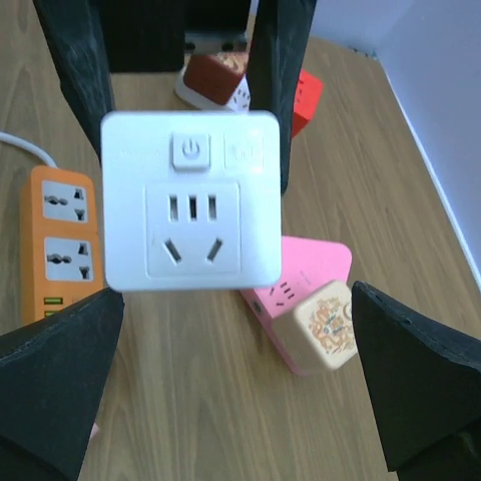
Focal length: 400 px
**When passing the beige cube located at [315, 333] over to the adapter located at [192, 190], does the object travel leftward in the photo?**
yes

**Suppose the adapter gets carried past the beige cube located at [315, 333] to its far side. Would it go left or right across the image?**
right

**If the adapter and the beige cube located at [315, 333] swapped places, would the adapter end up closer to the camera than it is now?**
no

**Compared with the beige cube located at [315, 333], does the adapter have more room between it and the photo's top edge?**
no

